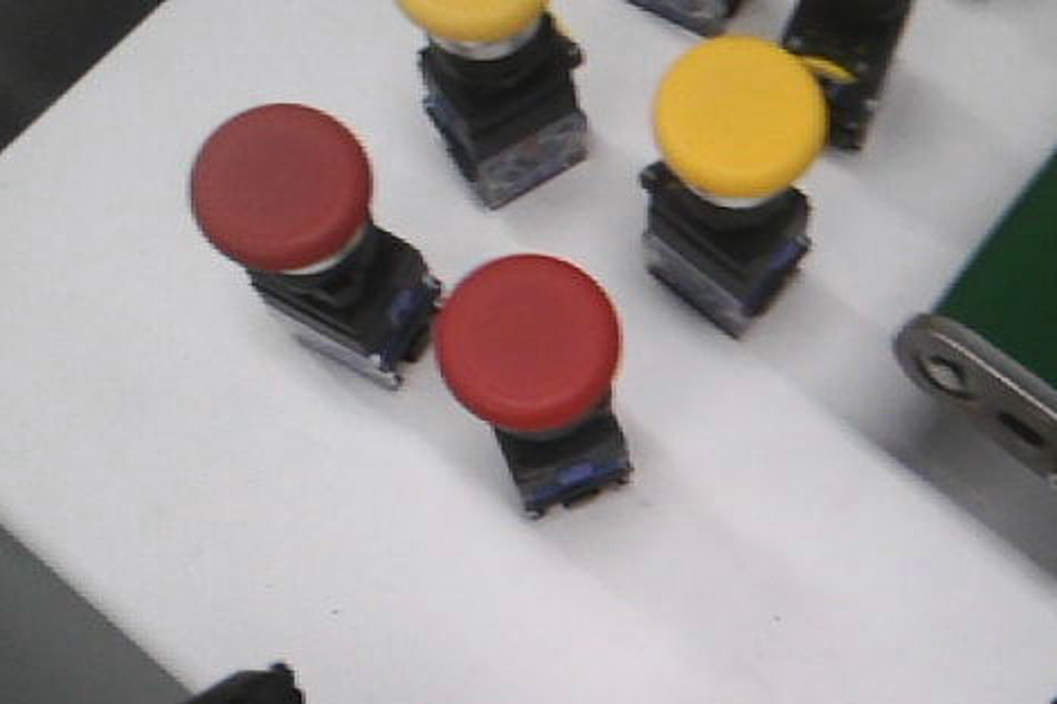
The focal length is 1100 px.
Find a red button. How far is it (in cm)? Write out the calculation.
Location: (282, 181)
Opposite edges: (192, 187), (369, 187)
Apparent span = 369 - 192 = 177 px
Physical span: about 3.6 cm
Depth = focal length * physical span / apparent span = 1100 * 3.6 / 177 = 22.4 cm
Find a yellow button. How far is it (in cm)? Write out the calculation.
Location: (741, 113)
Opposite edges: (655, 116), (826, 116)
Apparent span = 826 - 655 = 171 px
Physical span: about 3.7 cm
Depth = focal length * physical span / apparent span = 1100 * 3.7 / 171 = 23.8 cm
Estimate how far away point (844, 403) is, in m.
0.299
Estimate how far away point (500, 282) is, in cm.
22.7
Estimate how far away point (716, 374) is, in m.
0.301
